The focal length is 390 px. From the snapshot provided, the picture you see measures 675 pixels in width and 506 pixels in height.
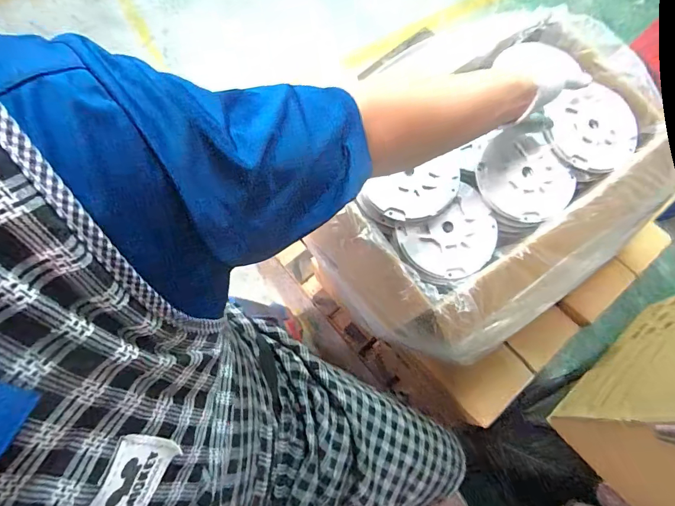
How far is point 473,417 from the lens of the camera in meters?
0.646

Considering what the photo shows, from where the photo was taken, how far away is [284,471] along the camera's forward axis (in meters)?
0.435

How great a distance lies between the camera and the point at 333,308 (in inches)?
45.52

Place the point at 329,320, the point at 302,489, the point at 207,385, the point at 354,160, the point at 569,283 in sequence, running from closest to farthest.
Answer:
the point at 207,385 → the point at 354,160 → the point at 302,489 → the point at 569,283 → the point at 329,320

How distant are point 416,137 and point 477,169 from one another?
0.201 m

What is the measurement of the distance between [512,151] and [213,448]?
0.508 metres

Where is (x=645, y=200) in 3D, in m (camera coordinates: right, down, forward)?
(0.430, -0.074, 0.540)

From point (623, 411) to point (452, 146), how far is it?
0.335 meters

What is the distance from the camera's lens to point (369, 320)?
57.4 centimetres

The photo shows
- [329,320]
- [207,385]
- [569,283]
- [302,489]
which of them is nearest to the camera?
[207,385]

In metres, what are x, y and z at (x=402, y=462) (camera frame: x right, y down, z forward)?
(0.088, 0.285, 0.524)

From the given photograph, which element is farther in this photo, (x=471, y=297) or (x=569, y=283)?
(x=569, y=283)

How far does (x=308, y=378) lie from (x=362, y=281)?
0.493ft

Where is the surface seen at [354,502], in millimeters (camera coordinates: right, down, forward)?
(22, 317, 490)

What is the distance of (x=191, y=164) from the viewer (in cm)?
18.0

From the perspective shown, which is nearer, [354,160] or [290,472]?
[354,160]

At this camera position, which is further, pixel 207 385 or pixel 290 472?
pixel 290 472

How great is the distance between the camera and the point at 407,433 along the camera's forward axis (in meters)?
0.540

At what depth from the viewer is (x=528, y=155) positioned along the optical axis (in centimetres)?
53.6

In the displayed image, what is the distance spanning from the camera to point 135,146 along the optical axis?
156mm

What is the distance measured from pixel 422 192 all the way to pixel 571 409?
347 mm

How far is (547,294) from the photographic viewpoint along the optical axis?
0.545 metres

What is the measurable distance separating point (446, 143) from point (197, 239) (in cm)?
28.2
